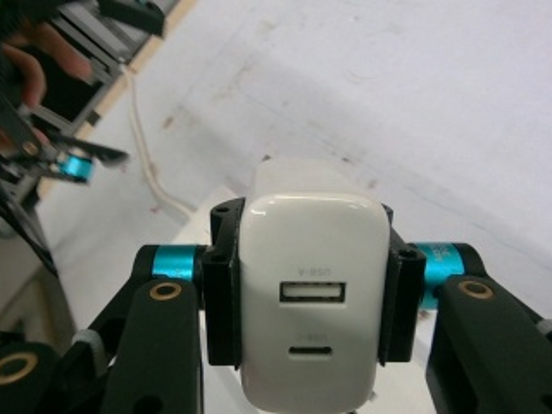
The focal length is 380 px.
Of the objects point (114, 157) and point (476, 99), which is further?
point (476, 99)

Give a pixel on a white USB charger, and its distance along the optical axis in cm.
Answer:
(313, 285), 8.0 cm

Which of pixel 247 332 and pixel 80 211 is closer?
pixel 247 332

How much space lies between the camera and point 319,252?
0.08 m

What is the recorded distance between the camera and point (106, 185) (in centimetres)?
45.2

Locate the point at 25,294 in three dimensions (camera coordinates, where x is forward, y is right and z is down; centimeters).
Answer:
(172.1, -120.1, 41.7)

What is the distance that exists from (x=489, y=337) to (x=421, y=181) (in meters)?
0.21

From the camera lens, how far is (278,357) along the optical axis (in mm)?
83

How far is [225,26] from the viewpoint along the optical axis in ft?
1.49

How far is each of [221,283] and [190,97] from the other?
39.2 cm

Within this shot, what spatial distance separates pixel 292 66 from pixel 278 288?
1.070ft

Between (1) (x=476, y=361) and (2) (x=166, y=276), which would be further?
(2) (x=166, y=276)

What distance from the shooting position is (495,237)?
22.1 cm

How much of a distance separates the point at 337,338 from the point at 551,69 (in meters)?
0.25

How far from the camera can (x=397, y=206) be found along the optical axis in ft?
0.85

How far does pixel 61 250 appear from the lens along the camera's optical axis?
447 millimetres

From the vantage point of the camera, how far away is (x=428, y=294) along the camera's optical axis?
0.09 m

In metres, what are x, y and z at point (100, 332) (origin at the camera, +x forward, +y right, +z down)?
(0.068, -0.033, 0.024)
